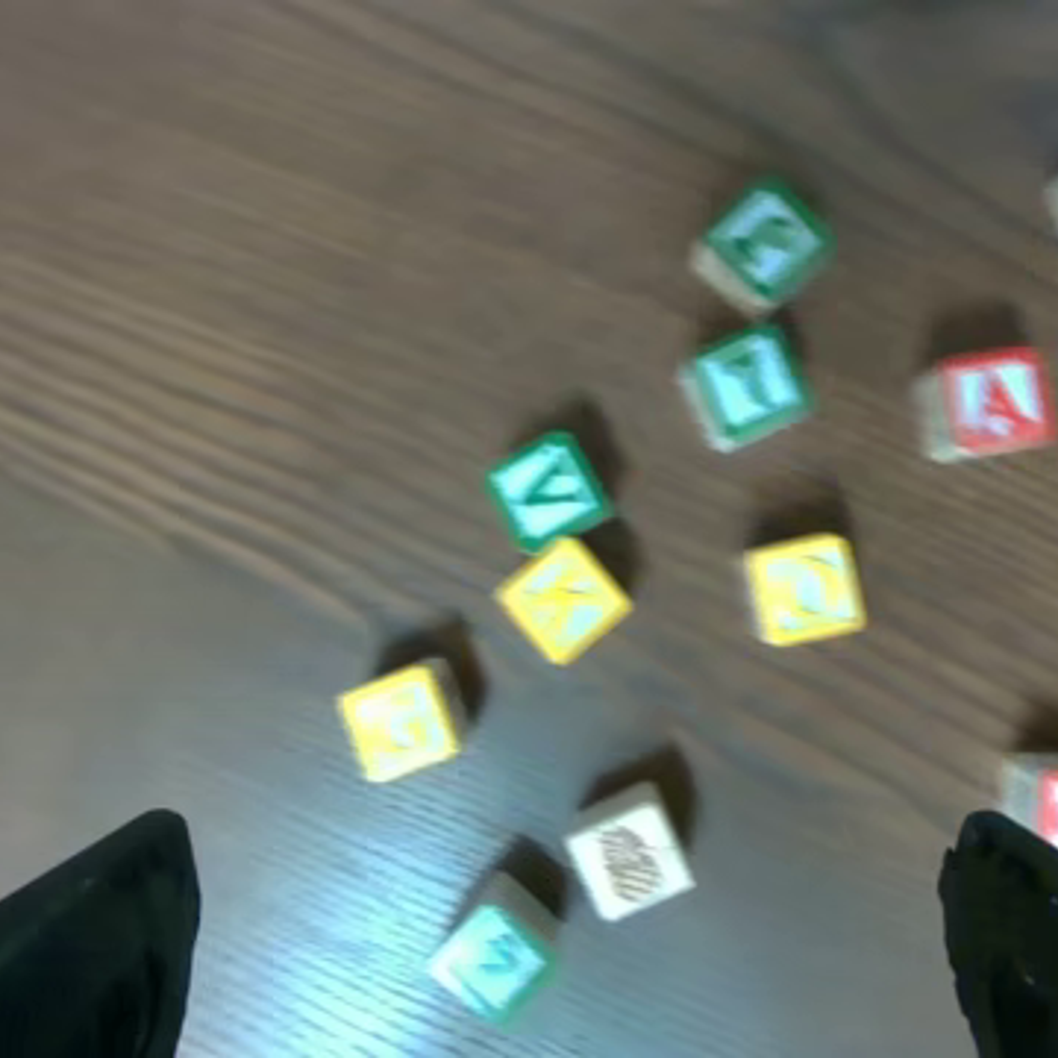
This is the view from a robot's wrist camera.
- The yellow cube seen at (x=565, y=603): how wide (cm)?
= 3.1
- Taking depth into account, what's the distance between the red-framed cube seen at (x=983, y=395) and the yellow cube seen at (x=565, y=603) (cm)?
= 14.5
